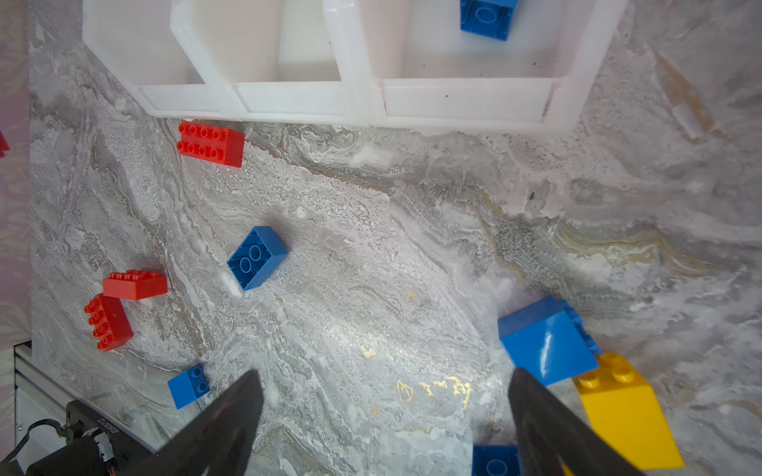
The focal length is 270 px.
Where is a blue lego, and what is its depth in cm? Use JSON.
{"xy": [260, 253], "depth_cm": 24.4}
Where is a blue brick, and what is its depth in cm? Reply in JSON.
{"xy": [485, 15], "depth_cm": 16.3}
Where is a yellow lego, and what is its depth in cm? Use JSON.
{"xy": [628, 420], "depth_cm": 13.7}
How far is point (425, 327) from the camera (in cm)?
20.6
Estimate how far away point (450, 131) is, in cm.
19.2
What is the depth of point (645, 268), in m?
0.156
